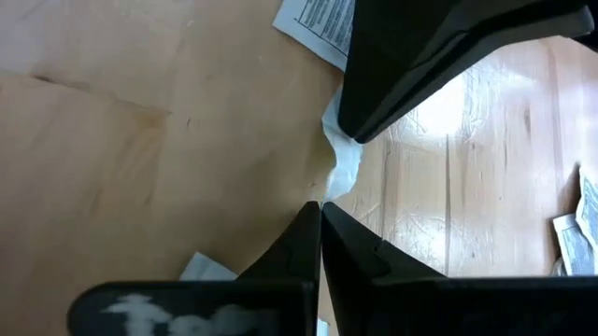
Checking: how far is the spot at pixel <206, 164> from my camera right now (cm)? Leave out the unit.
9.5
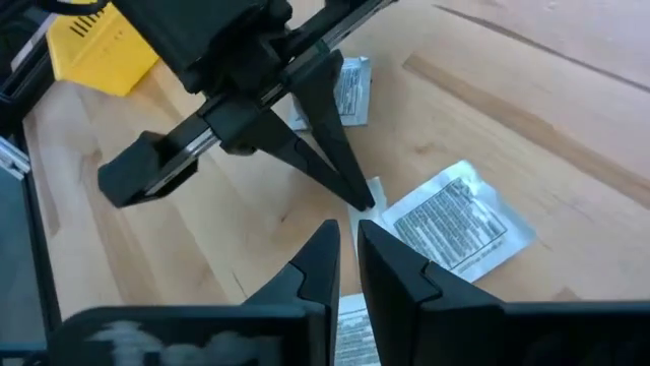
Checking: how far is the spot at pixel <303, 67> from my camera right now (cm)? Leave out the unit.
14.9
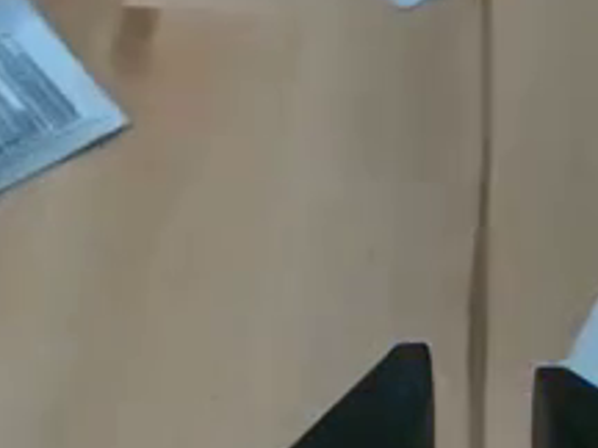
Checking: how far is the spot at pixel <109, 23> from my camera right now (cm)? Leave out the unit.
21.4
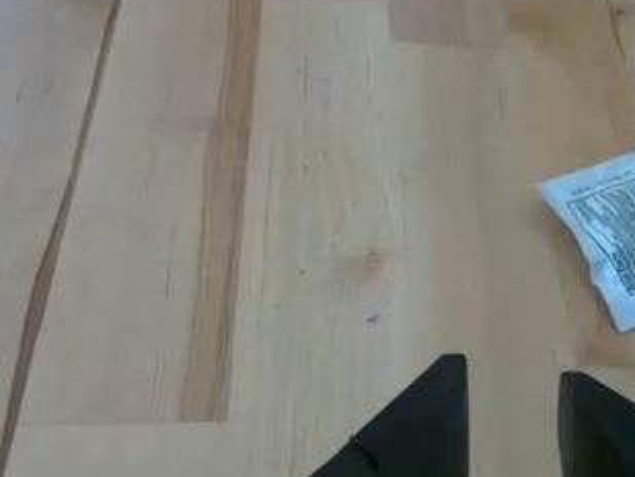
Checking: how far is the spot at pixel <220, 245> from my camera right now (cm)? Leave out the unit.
18.1
